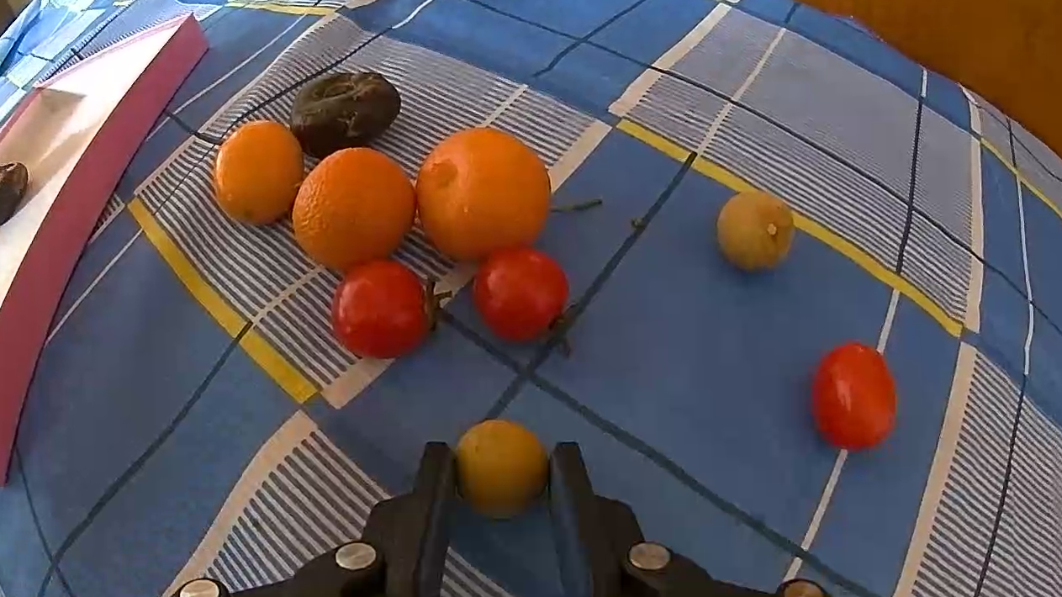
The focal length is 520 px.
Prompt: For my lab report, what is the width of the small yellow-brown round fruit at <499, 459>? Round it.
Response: 0.02 m

